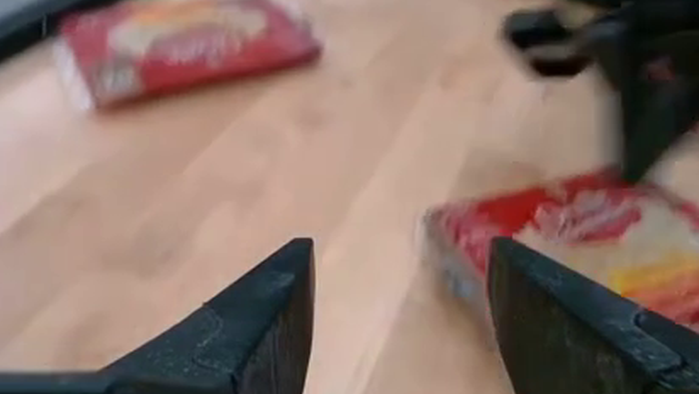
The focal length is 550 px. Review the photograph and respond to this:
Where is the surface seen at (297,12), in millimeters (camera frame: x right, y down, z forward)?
(-43, -153, 449)

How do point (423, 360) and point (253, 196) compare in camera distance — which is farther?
point (253, 196)

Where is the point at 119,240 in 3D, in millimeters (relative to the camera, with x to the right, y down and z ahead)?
(-111, 21, 267)

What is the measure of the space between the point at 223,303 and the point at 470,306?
0.206m

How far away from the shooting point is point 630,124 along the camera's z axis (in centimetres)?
26.8

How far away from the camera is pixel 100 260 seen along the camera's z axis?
258 millimetres

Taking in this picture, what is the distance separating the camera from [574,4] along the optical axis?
1.734 feet

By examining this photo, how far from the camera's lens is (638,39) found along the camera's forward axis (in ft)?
0.881

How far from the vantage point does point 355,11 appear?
46.7cm

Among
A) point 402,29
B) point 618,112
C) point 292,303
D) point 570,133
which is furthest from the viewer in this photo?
point 402,29

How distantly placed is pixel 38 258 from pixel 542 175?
0.280 meters

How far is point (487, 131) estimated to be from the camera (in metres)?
0.368

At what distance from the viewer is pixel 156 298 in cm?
24.8

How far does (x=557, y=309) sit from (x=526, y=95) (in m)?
0.354

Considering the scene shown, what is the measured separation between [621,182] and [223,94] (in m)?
0.245

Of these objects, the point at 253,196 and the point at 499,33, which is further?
the point at 499,33

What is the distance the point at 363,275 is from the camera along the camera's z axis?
10.67 inches

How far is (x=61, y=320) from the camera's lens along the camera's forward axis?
23.5 cm

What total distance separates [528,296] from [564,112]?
1.116ft

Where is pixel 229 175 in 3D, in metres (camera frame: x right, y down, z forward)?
(-0.067, -0.012, 0.309)

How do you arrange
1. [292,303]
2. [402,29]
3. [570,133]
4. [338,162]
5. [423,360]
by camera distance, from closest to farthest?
1. [292,303]
2. [423,360]
3. [338,162]
4. [570,133]
5. [402,29]

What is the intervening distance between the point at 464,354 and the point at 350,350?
2.00 inches

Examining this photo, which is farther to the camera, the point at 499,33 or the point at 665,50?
the point at 499,33
